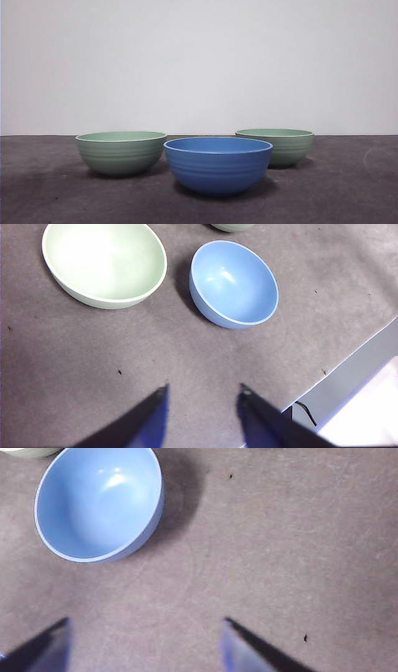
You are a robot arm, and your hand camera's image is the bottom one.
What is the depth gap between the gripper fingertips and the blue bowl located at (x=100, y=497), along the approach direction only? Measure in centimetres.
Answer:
30.1 centimetres
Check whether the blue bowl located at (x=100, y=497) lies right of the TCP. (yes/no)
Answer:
No
